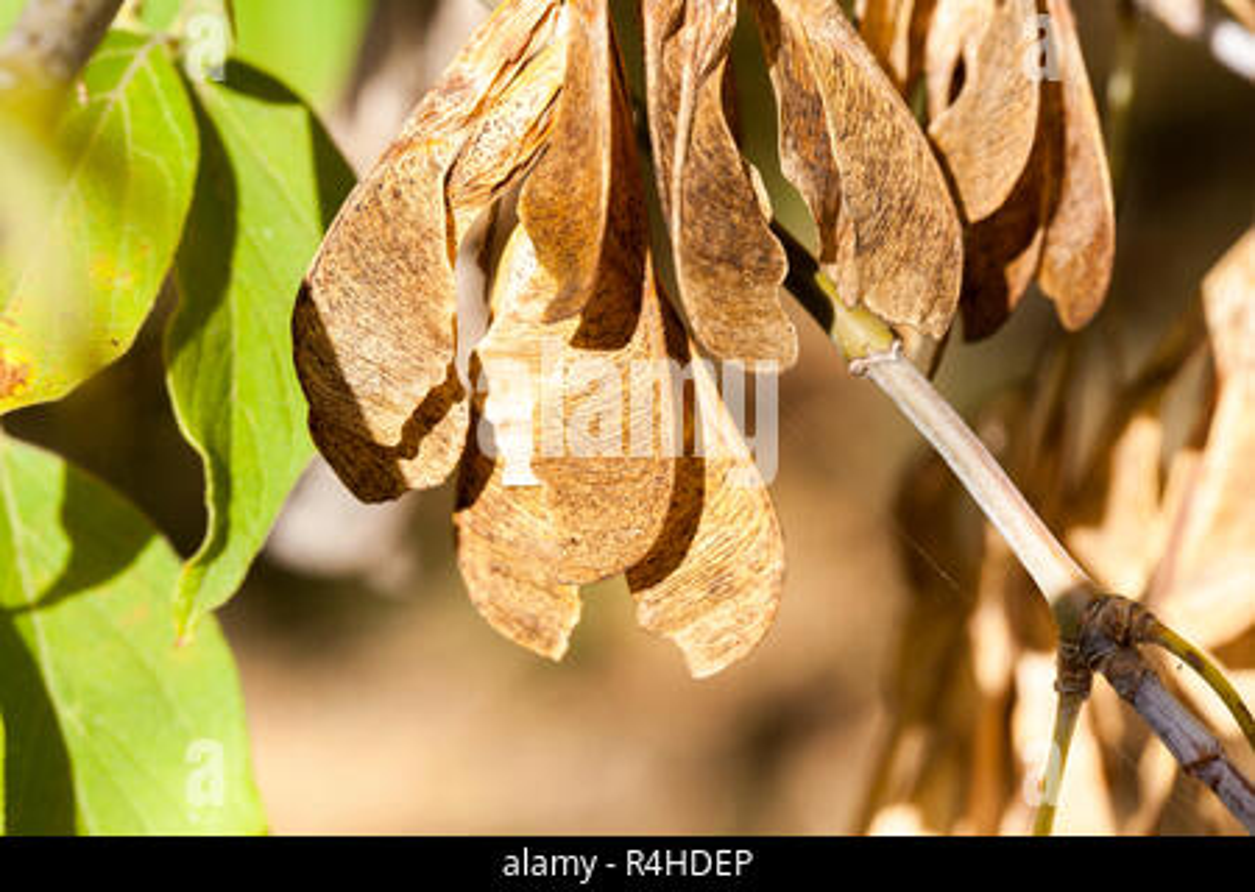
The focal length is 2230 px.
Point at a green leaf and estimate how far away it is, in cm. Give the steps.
Location: (246, 316)
Edges: (213, 606), (263, 76)
Span in pixels = sqrt((263 - 213)^2 + (606 - 76)^2) = 532 px
Real span ≈ 3.6 cm
Distance from the camera = focal length * real span / span in pixels = 2230 * 3.6 / 532 = 15.1 cm
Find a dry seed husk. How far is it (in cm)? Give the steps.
Location: (712, 547)
Edges: (690, 349), (706, 675)
Span in pixels = sqrt((706 - 690)^2 + (675 - 349)^2) = 326 px
Real span ≈ 1.9 cm
Distance from the camera = focal length * real span / span in pixels = 2230 * 1.9 / 326 = 13.0 cm
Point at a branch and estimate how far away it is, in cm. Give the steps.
Location: (944, 439)
Edges: (776, 227), (1083, 611)
Span in pixels = sqrt((1083 - 776)^2 + (611 - 227)^2) = 492 px
Real span ≈ 2.8 cm
Distance from the camera = focal length * real span / span in pixels = 2230 * 2.8 / 492 = 12.7 cm
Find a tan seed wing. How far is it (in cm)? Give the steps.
Location: (584, 413)
Edges: (520, 229), (617, 572)
Span in pixels = sqrt((617 - 520)^2 + (572 - 229)^2) = 356 px
Real span ≈ 2.0 cm
Distance from the camera = focal length * real span / span in pixels = 2230 * 2.0 / 356 = 12.5 cm
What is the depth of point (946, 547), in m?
0.19
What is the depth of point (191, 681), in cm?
16.3
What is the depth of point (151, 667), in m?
0.16
